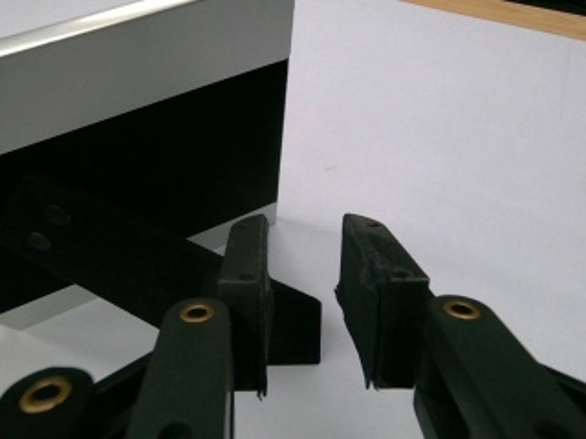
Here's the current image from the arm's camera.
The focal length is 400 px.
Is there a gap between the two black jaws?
Yes, they are apart
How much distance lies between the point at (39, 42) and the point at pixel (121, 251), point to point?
7.0 centimetres
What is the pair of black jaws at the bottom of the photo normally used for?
Gripping and holding objects
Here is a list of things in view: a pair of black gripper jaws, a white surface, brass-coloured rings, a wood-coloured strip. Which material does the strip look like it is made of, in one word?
Wood
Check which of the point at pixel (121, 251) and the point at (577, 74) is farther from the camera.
The point at (577, 74)
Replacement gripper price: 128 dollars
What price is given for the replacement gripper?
128 dollars
